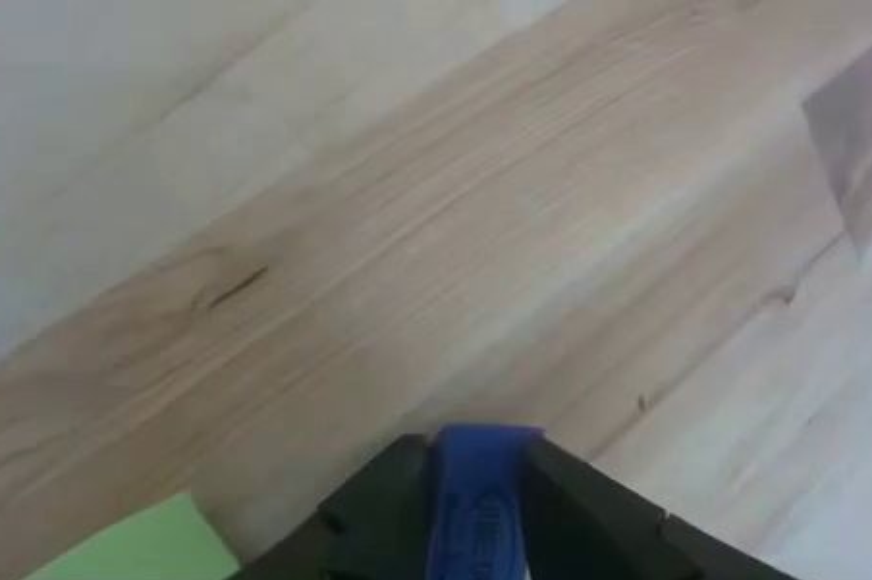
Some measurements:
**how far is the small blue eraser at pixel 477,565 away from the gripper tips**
Roughly 2.0 centimeters.

